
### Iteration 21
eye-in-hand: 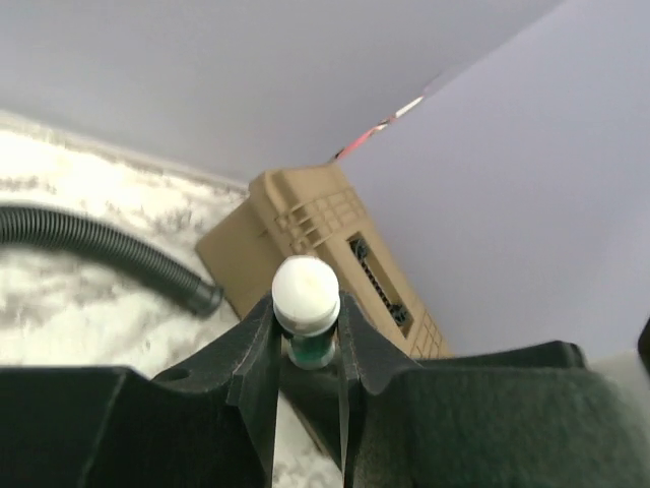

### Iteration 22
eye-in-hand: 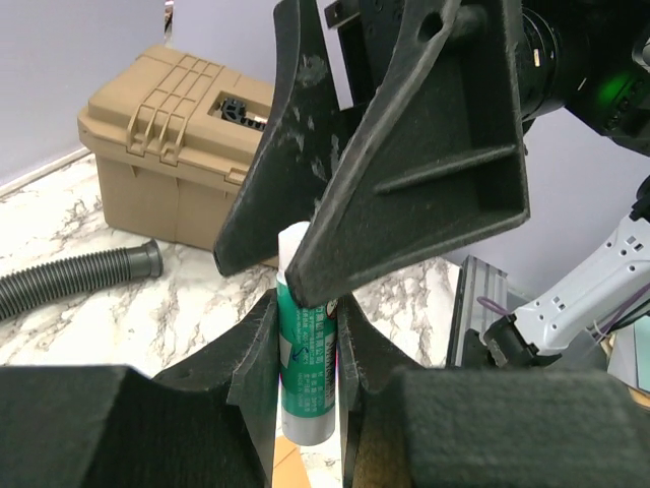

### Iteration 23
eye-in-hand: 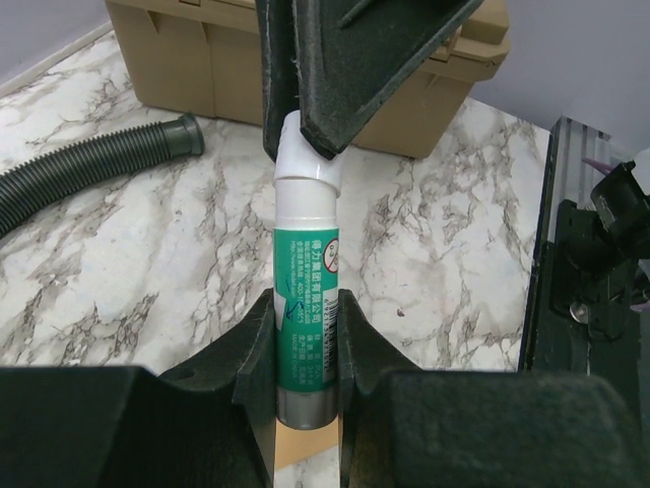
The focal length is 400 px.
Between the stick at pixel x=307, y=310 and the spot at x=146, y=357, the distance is 31.6 centimetres.
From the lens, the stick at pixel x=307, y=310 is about 11.1 centimetres away.
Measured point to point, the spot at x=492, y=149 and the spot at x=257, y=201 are 38.6 centimetres apart.
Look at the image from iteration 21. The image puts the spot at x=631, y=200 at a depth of 65.2 centimetres.
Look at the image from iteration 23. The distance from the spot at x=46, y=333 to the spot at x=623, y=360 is 61.3 centimetres.
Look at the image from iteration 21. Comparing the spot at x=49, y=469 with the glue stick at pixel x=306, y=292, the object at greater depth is the glue stick at pixel x=306, y=292.
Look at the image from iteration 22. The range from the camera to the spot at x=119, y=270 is 51.7 centimetres.
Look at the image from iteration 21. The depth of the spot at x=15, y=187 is 45.0 centimetres.
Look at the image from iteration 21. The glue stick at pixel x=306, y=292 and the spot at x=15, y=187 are 49.7 centimetres apart.
